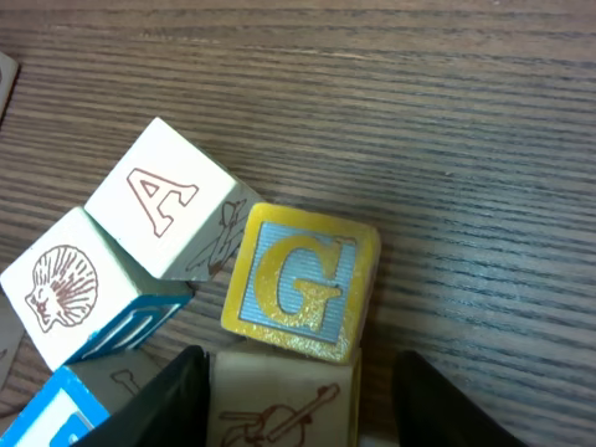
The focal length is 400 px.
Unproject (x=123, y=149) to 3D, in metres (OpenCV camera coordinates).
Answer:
(-0.060, -0.026, 0.141)

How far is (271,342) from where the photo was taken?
8.7 cm

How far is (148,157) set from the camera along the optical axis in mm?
102

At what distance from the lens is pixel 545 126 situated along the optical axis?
111mm

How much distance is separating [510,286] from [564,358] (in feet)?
0.071

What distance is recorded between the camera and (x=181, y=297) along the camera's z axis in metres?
0.118

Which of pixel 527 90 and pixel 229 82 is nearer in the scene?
pixel 527 90

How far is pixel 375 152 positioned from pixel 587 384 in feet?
0.272

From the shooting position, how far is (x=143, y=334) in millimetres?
121

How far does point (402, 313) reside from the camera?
0.365 ft

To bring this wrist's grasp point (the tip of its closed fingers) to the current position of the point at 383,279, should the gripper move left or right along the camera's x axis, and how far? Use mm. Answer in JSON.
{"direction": "right", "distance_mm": 21}

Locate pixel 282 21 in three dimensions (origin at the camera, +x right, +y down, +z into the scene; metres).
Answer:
(-0.005, -0.068, 0.135)

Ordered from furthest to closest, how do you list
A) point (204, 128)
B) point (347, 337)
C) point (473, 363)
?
1. point (204, 128)
2. point (473, 363)
3. point (347, 337)

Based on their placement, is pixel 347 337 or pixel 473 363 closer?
pixel 347 337

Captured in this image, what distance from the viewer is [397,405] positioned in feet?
0.300

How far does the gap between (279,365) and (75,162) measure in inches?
4.31

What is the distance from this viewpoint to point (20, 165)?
0.149 meters

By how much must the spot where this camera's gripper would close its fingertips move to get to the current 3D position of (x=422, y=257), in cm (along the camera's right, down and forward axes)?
(3.2, -2.5, 1.8)

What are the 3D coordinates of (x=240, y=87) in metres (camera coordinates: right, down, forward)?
(-0.019, -0.045, 0.135)

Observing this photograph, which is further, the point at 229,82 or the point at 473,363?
the point at 229,82

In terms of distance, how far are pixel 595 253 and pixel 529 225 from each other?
0.018 meters

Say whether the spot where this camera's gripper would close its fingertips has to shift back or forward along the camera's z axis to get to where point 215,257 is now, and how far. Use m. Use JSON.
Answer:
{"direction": "forward", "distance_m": 0.021}

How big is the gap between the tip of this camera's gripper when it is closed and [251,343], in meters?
0.015

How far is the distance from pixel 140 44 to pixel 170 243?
90 mm

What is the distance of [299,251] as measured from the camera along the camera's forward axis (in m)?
0.089

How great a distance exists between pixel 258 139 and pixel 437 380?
0.088 meters

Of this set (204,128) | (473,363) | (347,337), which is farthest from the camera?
(204,128)
